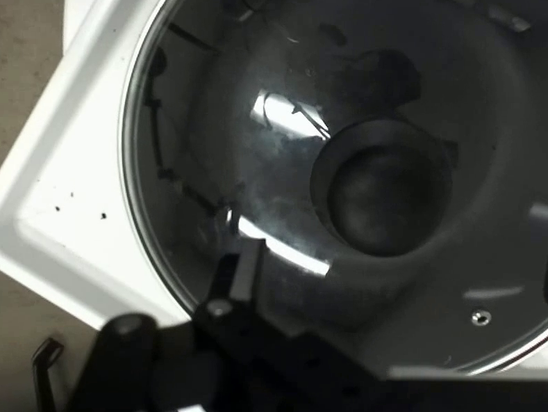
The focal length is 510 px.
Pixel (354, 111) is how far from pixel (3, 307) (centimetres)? 135.5
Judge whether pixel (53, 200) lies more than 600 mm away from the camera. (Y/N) N
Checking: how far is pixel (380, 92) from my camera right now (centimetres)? 32.4
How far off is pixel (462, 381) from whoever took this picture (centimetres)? 9.4
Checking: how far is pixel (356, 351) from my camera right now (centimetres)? 31.9
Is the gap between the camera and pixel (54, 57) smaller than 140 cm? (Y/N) Y
